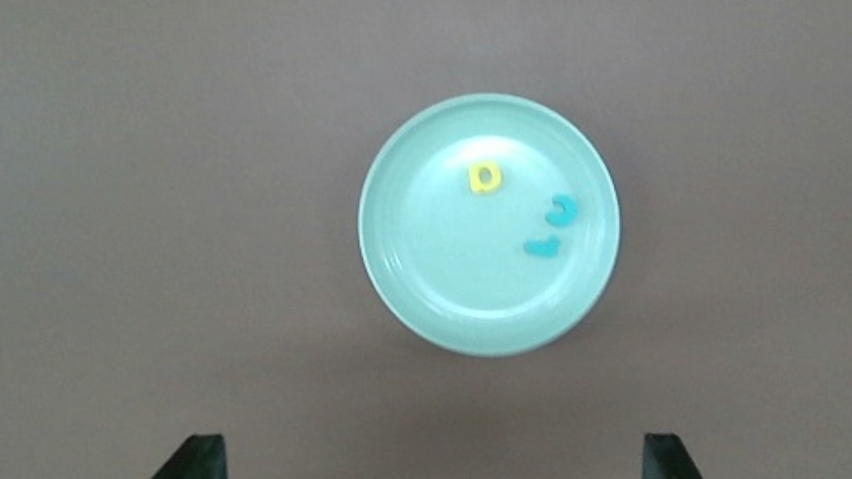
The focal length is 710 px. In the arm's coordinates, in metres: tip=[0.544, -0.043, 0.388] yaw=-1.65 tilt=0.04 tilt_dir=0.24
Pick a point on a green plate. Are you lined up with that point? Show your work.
Green plate: pixel (489, 216)
Where the gripper would land: (475, 236)
Error right in the picture ~ 0.012 m
Error up in the picture ~ 0.016 m
Picture right, in the arm's axes = (cos(yaw), sin(yaw)) = (cos(-1.65), sin(-1.65)) = (-0.079, -0.997)
Picture up, in the arm's axes = (-sin(yaw), cos(yaw)) = (0.997, -0.079)
Move = error right * picture right + error up * picture up = 0.012 * (-0.079, -0.997) + 0.016 * (0.997, -0.079) = (0.015, -0.013) m
Target = tip + move = (0.544, -0.043) + (0.015, -0.013) = (0.559, -0.056) m
Distance to move = sqrt(0.015**2 + (-0.013)**2) = 0.01985 m
Lined up (within 0.02 m)? 0.01985 < 0.02, so yes
